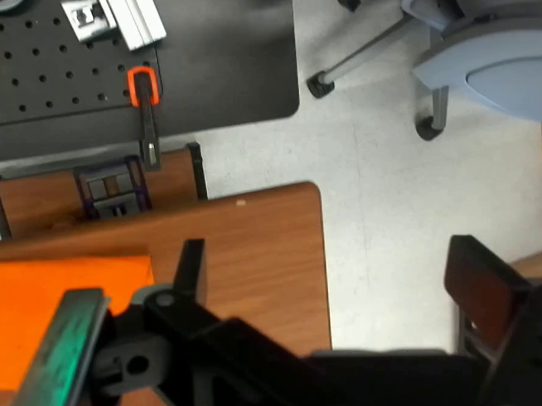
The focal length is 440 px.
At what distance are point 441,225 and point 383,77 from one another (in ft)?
1.643

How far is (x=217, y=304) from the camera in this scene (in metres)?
0.494

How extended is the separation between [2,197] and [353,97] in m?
0.875

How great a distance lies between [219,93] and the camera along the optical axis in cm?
43.4

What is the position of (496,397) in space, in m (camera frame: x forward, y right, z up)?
(0.075, 0.037, -0.032)

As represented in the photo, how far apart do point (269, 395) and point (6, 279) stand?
1.396 feet

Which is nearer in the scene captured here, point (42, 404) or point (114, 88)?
point (42, 404)

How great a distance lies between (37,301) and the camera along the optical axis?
428mm

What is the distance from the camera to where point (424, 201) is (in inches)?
53.70

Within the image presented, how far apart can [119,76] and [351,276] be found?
109.3cm

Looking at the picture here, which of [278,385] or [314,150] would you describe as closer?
[278,385]

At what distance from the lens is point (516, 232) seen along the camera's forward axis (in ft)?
4.885

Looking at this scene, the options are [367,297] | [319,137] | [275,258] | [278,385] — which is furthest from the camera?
[367,297]

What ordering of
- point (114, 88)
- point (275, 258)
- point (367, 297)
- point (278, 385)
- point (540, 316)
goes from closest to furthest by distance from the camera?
point (278, 385) → point (540, 316) → point (114, 88) → point (275, 258) → point (367, 297)

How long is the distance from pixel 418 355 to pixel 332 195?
46.71 inches

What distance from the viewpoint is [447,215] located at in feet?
4.589

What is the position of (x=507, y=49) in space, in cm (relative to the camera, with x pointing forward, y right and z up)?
(52.5, 27.0, 17.6)

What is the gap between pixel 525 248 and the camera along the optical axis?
1.519 m

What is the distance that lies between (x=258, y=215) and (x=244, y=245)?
0.037 metres

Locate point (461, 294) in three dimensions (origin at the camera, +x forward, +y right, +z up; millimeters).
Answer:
(154, 65, -31)

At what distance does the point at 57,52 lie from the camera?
0.382 m

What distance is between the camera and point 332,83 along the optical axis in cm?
114.2

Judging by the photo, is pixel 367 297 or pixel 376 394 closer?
pixel 376 394
